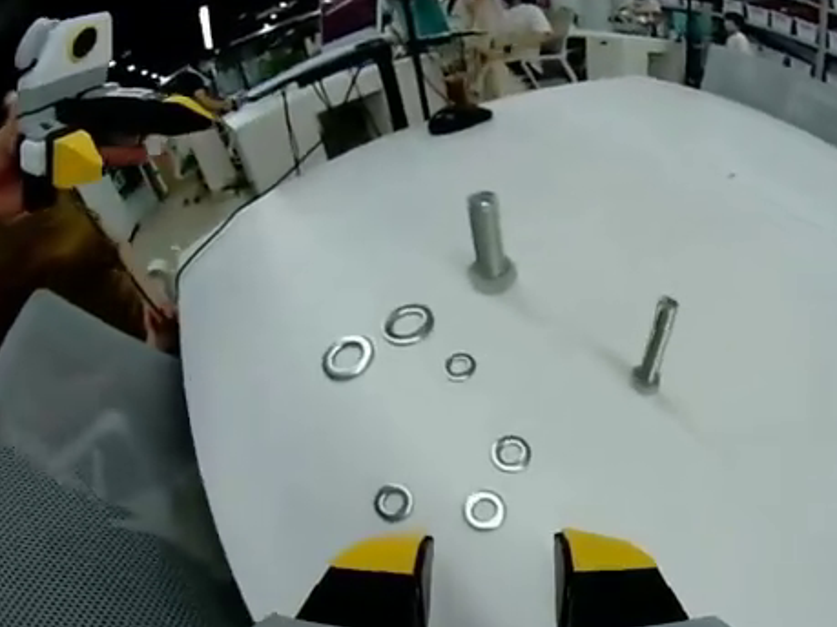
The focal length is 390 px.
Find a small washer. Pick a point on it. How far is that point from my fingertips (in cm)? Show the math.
Where the fingertips would meet: pixel (477, 540), depth ≈ 12.5 cm
Small washer: pixel (398, 336), depth ≈ 23.5 cm
Forward = object depth − fingertip depth = 23.5 − 12.5 = 11.0 cm
Right of the fingertips ≈ -4.6 cm
Down from the fingertips ≈ -7.9 cm
Distance = √(forward² + right² + down²) = √(11.0² + (-4.6)² + (-7.9)²) = 14.3 cm
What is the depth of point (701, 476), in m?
0.152
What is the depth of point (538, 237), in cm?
28.1
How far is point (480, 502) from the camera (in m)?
0.164
